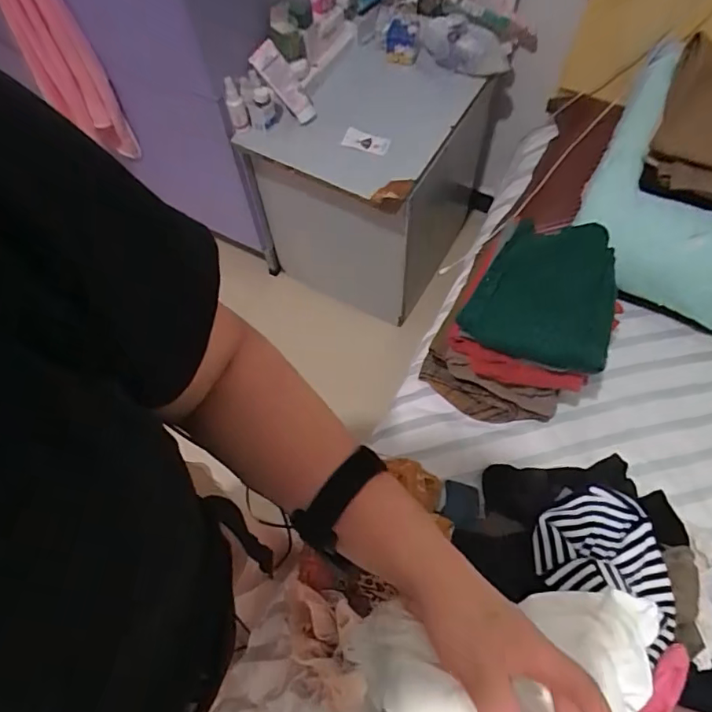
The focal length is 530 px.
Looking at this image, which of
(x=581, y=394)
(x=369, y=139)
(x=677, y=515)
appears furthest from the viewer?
(x=369, y=139)

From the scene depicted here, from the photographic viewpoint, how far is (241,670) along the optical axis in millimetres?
750

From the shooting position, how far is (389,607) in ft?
1.220

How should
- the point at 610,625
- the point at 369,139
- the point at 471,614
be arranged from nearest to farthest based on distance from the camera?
the point at 471,614
the point at 610,625
the point at 369,139

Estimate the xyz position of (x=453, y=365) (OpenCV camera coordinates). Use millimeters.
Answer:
(161, 16, 871)

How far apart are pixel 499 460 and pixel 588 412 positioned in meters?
0.186

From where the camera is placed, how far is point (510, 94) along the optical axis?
1.253 m

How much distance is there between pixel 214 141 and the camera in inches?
43.46

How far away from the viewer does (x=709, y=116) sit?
88.1 centimetres

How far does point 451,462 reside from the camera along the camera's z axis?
87.6 cm

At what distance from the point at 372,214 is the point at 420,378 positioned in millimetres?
384

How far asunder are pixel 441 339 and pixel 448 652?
0.580m

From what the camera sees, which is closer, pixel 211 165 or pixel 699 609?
pixel 699 609

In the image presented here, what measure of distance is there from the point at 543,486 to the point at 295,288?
93.5 centimetres

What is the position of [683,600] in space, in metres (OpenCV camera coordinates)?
(0.438, 0.327, 0.703)

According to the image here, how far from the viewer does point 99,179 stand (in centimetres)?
26.4

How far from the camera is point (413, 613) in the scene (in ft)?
1.149

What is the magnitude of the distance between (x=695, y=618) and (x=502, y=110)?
115.7 cm

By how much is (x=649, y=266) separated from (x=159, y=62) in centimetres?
95.4

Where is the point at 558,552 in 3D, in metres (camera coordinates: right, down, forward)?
(0.276, 0.268, 0.716)

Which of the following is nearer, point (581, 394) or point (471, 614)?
point (471, 614)

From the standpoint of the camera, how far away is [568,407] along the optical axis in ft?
2.955

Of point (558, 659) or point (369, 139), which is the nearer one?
point (558, 659)
